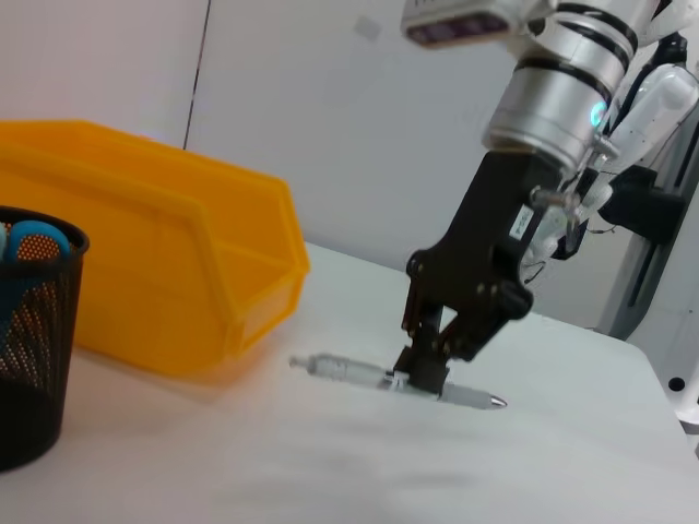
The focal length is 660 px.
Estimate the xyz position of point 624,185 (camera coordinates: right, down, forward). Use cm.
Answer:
(77.7, -22.1, 185.3)

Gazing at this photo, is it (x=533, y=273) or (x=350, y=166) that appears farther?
(x=533, y=273)

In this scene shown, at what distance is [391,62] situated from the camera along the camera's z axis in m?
0.766

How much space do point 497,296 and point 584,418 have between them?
0.250 meters

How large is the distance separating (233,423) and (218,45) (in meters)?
0.549

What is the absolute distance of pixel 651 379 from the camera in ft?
2.123

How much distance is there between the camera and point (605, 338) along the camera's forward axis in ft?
2.409

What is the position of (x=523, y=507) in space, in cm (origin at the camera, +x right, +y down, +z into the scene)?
(10.4, 13.9, 38.4)

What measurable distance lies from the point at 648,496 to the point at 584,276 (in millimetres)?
1914

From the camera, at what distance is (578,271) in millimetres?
2244

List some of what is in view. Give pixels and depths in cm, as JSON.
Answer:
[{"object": "bin", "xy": [143, 274], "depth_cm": 40.0}, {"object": "pen holder", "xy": [33, 329], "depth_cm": 29.4}]

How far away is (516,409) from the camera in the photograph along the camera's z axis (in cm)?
50.6

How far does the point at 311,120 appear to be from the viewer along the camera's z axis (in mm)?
800

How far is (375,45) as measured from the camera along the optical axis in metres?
0.764

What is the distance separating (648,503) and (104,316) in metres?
0.361

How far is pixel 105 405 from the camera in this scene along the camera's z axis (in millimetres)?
378

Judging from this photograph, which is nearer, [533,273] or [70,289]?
[70,289]
